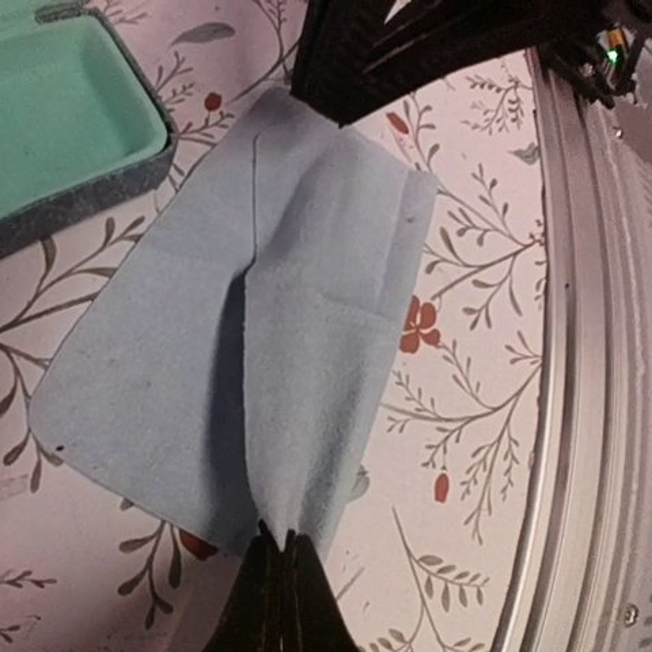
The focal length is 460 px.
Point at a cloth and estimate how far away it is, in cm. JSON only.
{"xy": [212, 390], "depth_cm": 10.9}
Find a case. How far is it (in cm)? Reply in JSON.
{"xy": [7, 118], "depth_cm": 10.9}
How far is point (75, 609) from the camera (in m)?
0.084
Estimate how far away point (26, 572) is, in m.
0.083
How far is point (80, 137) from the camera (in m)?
0.114
